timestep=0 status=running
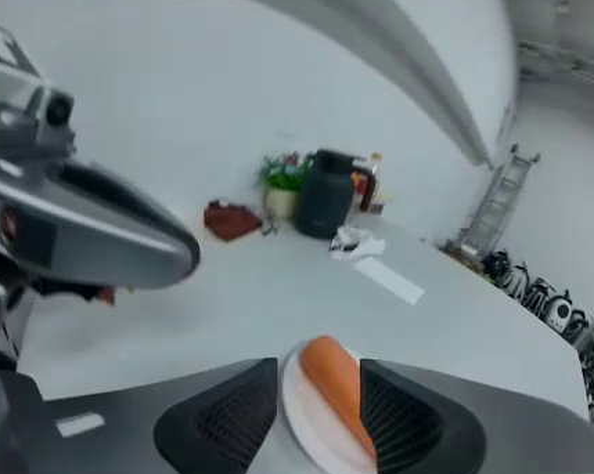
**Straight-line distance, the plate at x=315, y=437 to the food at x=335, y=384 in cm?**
4.5

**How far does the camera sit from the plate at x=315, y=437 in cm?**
11.9

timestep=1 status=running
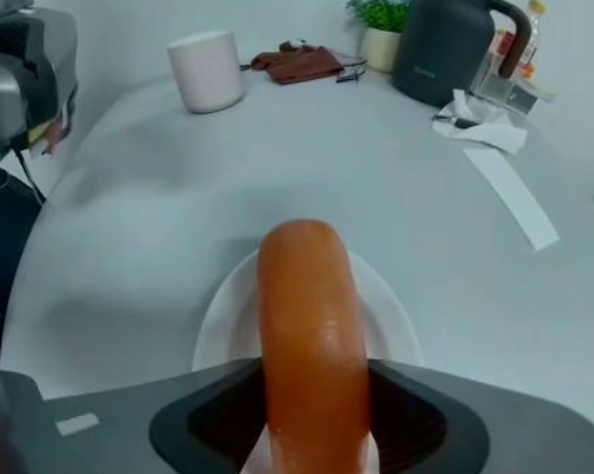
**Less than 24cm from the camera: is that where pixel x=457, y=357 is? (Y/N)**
Y.

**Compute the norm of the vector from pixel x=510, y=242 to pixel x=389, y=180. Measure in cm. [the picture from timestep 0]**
202.0

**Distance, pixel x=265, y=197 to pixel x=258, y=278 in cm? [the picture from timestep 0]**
32.0

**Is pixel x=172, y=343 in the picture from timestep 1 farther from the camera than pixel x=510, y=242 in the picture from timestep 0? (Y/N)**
N.

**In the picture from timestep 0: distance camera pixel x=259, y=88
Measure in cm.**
42.5

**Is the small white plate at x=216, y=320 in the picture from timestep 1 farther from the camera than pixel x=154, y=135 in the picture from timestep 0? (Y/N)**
N.

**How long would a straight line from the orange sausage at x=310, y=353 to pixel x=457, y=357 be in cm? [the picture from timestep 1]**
10.3

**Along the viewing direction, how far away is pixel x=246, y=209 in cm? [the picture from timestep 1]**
15.9

